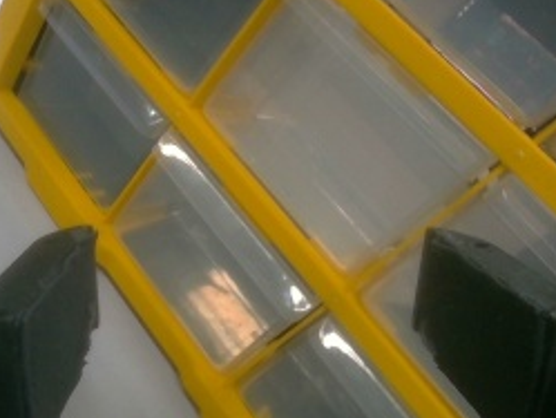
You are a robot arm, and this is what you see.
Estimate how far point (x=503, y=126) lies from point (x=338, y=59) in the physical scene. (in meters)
0.073m or so.

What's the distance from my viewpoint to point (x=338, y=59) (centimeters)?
22.2cm or so.

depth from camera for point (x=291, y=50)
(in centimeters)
Its depth is about 23.0cm.

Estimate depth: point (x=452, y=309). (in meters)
That's 0.092m.

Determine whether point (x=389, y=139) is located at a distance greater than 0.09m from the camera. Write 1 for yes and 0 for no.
1

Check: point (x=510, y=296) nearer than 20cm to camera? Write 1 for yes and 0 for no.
1

